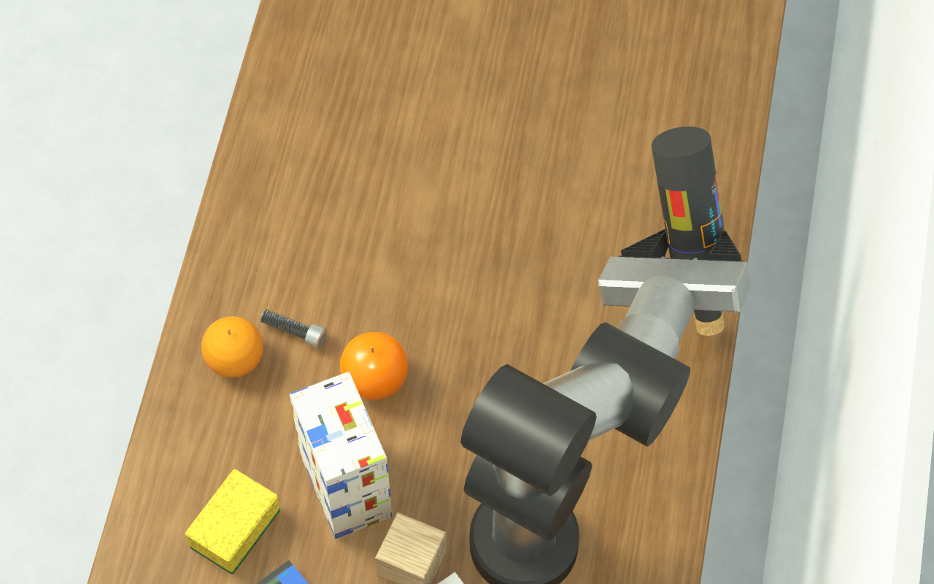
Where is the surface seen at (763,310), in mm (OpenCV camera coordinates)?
(433, 27, 2977)

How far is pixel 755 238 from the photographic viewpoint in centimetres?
303.5

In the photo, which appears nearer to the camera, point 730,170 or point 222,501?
point 222,501

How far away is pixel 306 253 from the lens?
225.0 centimetres

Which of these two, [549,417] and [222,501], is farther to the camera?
[222,501]

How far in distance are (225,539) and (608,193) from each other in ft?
1.933

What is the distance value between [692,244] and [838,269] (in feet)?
1.302

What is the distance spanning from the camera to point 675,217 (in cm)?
207.4

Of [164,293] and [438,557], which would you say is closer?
[438,557]

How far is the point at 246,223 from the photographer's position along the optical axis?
7.443 ft

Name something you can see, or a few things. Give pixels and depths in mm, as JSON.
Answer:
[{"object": "box", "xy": [342, 454], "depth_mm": 1970}, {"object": "block", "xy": [411, 552], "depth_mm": 2028}]

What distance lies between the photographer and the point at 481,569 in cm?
205.3

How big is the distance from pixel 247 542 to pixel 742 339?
1104 mm

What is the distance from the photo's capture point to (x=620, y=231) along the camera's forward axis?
89.11 inches

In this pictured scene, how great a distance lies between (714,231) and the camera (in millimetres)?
2084

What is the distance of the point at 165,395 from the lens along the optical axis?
2.169 meters

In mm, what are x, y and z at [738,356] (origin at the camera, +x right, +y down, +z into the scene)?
(392, 93, 2942)

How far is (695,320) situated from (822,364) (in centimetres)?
31.4
